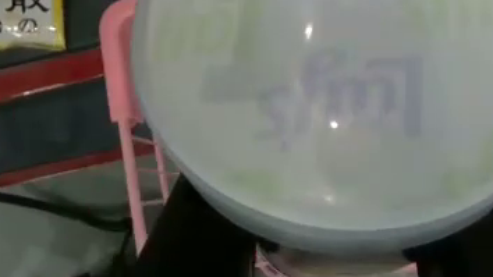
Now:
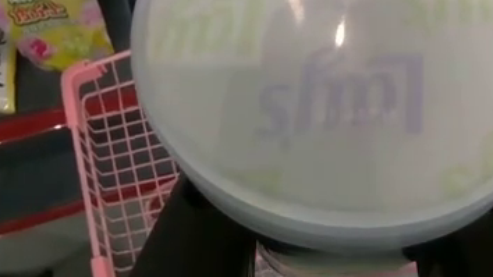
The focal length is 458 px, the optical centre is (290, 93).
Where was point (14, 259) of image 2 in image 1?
[96, 194]
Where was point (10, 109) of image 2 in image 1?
[59, 44]
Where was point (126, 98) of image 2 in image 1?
hidden
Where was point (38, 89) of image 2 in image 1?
[95, 17]
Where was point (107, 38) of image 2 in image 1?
out of view
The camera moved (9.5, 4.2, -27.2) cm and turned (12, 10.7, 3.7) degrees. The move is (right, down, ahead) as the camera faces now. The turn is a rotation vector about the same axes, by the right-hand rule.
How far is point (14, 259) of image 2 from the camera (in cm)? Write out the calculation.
In image 1: (96, 194)
Lens distortion: small
Corrected for the turn = (96, 194) rotated by (-12, -10.7, -3.7) degrees = (-25, 338)
Parallax in y = 338 - 259 = 79 px
Pixels from centre = 338 - 93 = 245 px
Depth = (focal length * move down - pixels from centre * move ahead) / parallax = (458 * 4.2 - 245 * (-27.2)) / 79 = (1923.6 - (-6664)) / 79 = 8587.6 / 79 = 108.7 cm
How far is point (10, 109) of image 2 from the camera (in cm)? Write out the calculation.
In image 1: (59, 44)
Lens distortion: small
Corrected for the turn = (59, 44) rotated by (-12, -10.7, -3.7) degrees = (-62, 160)
Parallax in x = -62 - 10 = -72 px
Pixels from centre = -62 - 290 = -352 px
Depth = (focal length * move right - pixels from centre * move ahead) / parallax = (458 * 9.5 - (-352) * (-27.2)) / (-72) = (4351 - 9574.4) / (-72) = -5223.4 / (-72) = 72.5 cm
